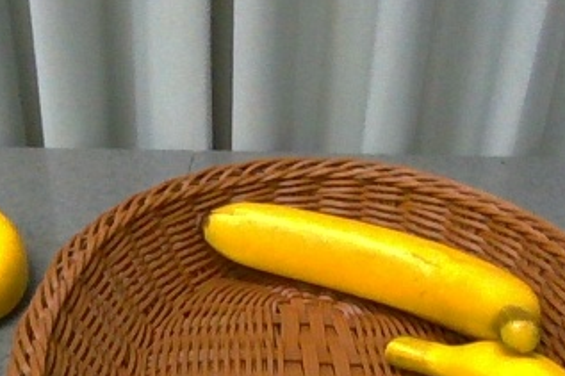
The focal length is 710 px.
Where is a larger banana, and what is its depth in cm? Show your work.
Location: (405, 271)
Edge pixels: (210, 212), (538, 315)
Apparent span = sqrt((538 - 210)**2 + (315 - 212)**2) = 344 px
Physical span ~ 17.5 cm
Depth = focal length * physical span / apparent span = 710 * 17.5 / 344 = 36.1 cm
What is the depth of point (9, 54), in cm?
63.9
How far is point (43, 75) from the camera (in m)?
0.63
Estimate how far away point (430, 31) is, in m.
0.60
